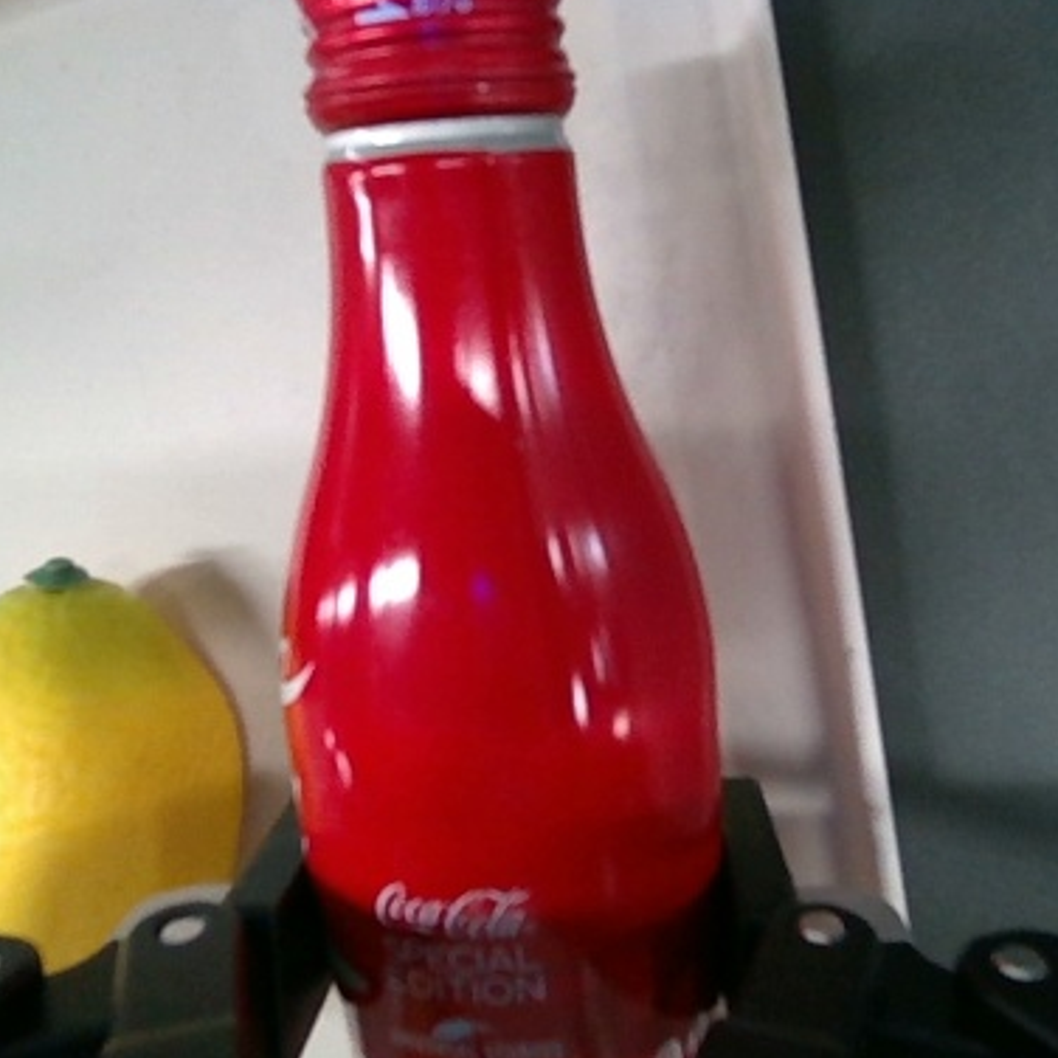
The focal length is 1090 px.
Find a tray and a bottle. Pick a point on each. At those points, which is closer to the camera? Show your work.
Tray: pixel (1, 218), depth ≈ 19.7 cm
Bottle: pixel (502, 707), depth ≈ 10.6 cm
Depths: 10.6 < 19.7
Closer: bottle
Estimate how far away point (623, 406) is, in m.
0.115
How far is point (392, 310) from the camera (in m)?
0.106
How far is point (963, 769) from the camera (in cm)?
16.2
